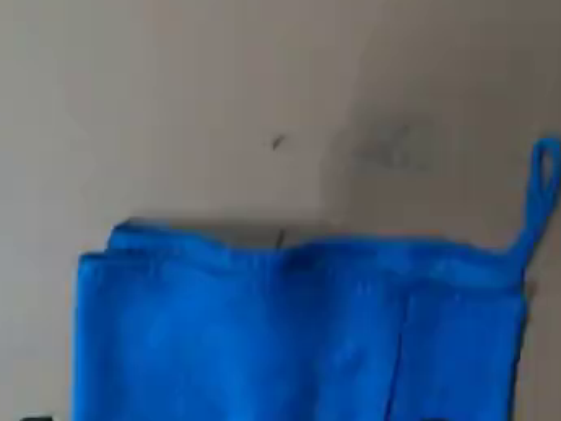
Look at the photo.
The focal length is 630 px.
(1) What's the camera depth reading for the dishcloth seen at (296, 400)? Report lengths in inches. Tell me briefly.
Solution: About 9.4 in from the camera.
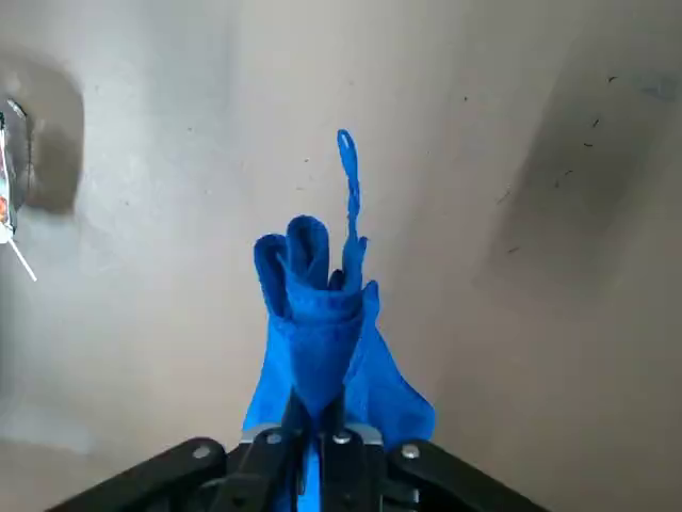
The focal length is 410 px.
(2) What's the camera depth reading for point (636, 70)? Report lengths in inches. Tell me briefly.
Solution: About 13.7 in from the camera.
